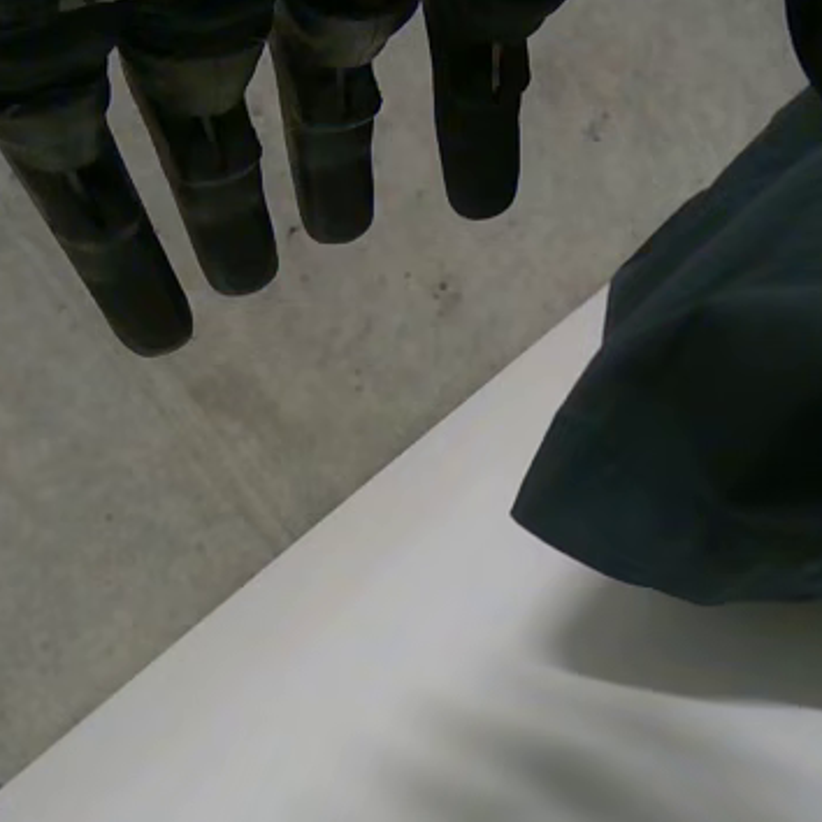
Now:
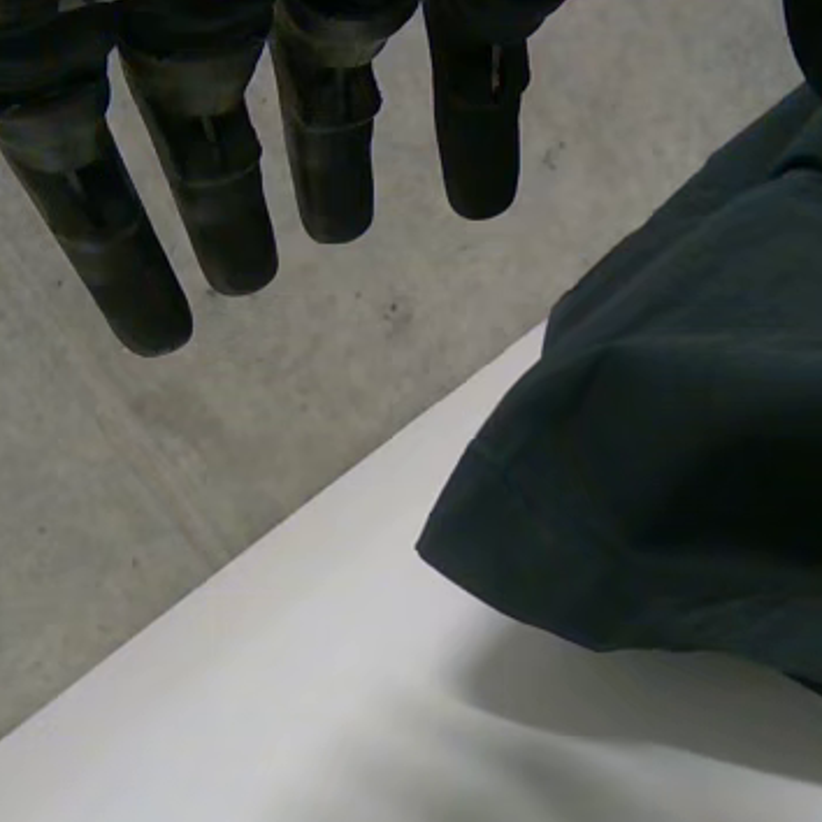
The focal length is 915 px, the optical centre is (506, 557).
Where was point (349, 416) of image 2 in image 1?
[403, 397]
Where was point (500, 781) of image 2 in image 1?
[599, 742]
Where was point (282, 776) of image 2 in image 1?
[371, 747]
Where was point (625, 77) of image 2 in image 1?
[667, 45]
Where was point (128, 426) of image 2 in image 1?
[189, 412]
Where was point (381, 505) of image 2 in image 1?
[443, 482]
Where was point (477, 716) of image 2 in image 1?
[569, 679]
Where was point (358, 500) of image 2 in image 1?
[418, 478]
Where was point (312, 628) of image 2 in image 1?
[385, 603]
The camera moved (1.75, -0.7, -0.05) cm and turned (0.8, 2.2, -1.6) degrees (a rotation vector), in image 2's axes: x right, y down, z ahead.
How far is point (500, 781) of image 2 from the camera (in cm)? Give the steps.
Match in image 1: (599, 742)
Lens distortion: small
Without the rotation = (599, 742) rotated by (-0.8, -2.2, 1.6) degrees = (558, 757)
Parallax in x = 558 - 500 = 58 px
Pixels from centre = 558 - 506 = 52 px
Depth = (focal length * move right - pixels from centre * move ahead) / parallax = (915 * 1.75 - 52 * (-0.05)) / 58 = (1601.25 - (-2.6)) / 58 = 1603.85 / 58 = 27.7 cm
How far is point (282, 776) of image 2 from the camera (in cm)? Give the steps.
Match in image 1: (371, 747)
Lens distortion: small
Without the rotation = (371, 747) rotated by (-0.8, -2.2, 1.6) degrees = (329, 757)
Parallax in x = 329 - 282 = 47 px
Pixels from centre = 329 - 506 = -177 px
Depth = (focal length * move right - pixels from centre * move ahead) / parallax = (915 * 1.75 - (-177) * (-0.05)) / 47 = (1601.25 - 8.85) / 47 = 1592.4 / 47 = 33.9 cm
